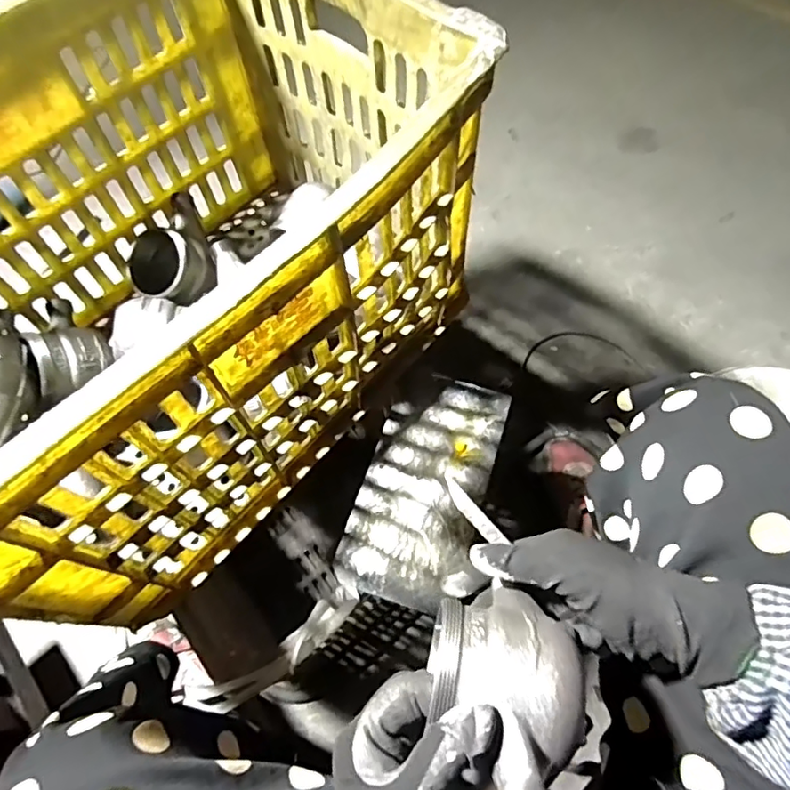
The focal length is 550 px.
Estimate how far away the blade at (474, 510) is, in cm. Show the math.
Edges: (444, 475), (507, 545)
True size ~ 6.6 cm
Size in pixels = sqrt((507 - 444)**2 + (545 - 475)**2) = 94 px
Distance from the camera = focal length * true size / size in pixels = 550 * 6.6 / 94 = 38.6 cm
